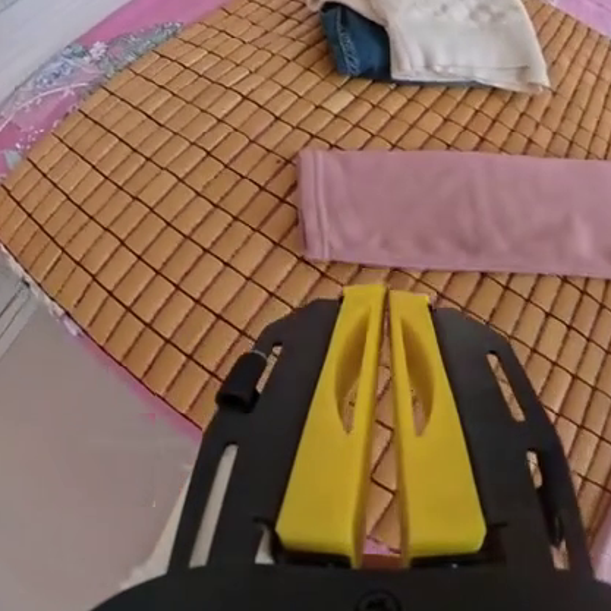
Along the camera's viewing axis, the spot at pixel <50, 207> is 42.0 centimeters out.
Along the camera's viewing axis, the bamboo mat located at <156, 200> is 41.9 centimeters out.
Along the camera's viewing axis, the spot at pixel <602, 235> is 38.1 centimeters out.
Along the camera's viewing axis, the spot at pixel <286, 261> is 39.2 centimeters out.
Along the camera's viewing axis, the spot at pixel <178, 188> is 42.3 centimeters out.
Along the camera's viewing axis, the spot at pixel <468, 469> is 6.8 centimeters out.
